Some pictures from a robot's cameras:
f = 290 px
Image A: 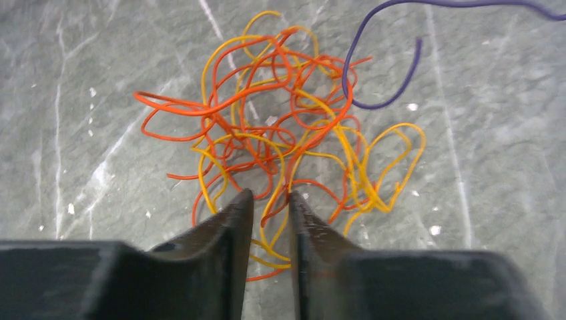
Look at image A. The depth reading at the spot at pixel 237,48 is 0.223 m.
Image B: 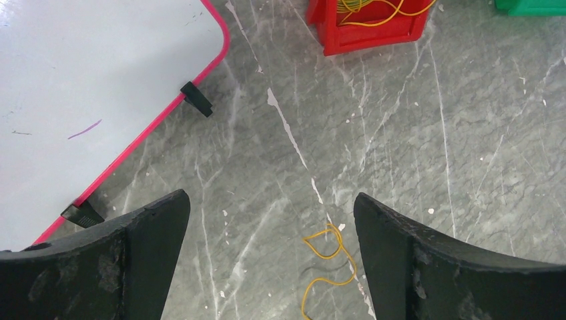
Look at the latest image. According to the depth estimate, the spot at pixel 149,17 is 0.235 m from the camera.
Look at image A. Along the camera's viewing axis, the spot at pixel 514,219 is 0.212 m out.
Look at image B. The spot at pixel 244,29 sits 0.333 m from the camera.
